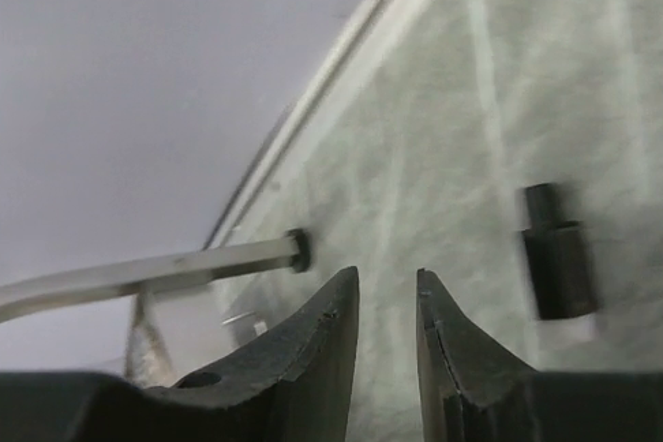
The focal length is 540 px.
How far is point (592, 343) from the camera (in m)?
0.13
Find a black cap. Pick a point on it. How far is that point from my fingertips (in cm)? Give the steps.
Where the fingertips would meet: at (385, 283), depth ≈ 14.9 cm
Black cap: at (558, 253), depth ≈ 13.3 cm
Forward = object depth − fingertip depth = 13.3 − 14.9 = -1.6 cm
Right of the fingertips ≈ 4.4 cm
Down from the fingertips ≈ -0.9 cm
Straight-line distance = √(forward² + right² + down²) = √((-1.6)² + 4.4² + (-0.9)²) = 4.8 cm
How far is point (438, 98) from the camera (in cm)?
17.5
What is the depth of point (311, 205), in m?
0.27
